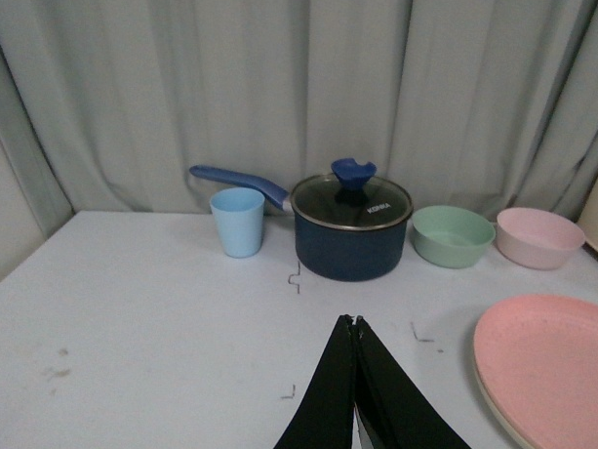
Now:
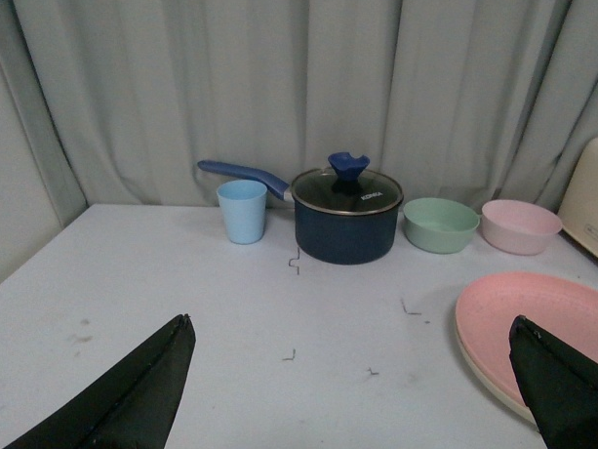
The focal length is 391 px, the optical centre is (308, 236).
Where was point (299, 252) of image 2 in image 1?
[300, 267]
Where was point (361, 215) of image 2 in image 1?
[367, 230]
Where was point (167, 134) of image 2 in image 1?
[155, 138]
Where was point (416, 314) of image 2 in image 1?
[427, 341]
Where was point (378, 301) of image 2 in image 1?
[386, 325]
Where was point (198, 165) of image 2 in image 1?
[190, 171]
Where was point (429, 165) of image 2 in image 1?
[440, 171]
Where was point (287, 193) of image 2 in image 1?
[286, 203]
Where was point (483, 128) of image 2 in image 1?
[500, 131]
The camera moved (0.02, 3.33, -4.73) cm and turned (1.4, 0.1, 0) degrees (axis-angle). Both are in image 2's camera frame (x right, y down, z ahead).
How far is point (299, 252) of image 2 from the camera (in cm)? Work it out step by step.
In image 1: (300, 267)
Lens distortion: small
With the camera's turn undone = (300, 267) rotated by (-1.4, -0.1, 0) degrees = (299, 277)
Shift in y = 277 − 252 = 25 px
Pixels from centre = 277 − 236 = 41 px
Depth = (focal length × move down − pixels from centre × move ahead) / shift = (391 × 3.33 − 41 × (-4.73)) / 25 = (1302.03 − (-193.93)) / 25 = 1495.96 / 25 = 59.8 cm
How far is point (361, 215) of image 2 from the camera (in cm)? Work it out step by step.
In image 1: (367, 230)
Lens distortion: small
With the camera's turn undone = (367, 230) rotated by (-1.4, -0.1, 0) degrees = (366, 240)
Shift in y = 240 − 215 = 25 px
Pixels from centre = 240 − 236 = 4 px
Depth = (focal length × move down − pixels from centre × move ahead) / shift = (391 × 3.33 − 4 × (-4.73)) / 25 = (1302.03 − (-18.92)) / 25 = 1320.95 / 25 = 52.8 cm
